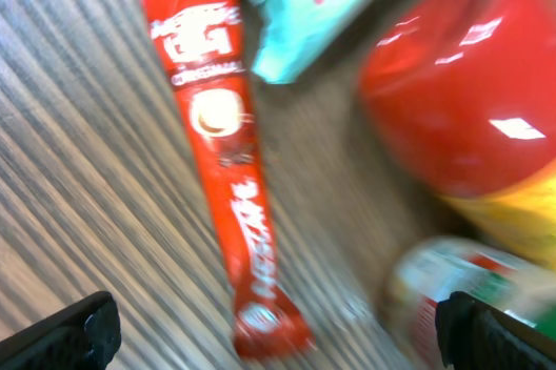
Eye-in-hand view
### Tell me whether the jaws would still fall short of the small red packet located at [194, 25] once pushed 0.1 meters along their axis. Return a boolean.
False

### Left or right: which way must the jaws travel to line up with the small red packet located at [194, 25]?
Left.

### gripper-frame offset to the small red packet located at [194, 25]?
0.029 meters left; 0.072 meters up; 0.055 meters forward.

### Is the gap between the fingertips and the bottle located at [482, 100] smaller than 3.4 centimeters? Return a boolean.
False

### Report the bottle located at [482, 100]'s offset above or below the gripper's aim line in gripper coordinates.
0.053 meters up.

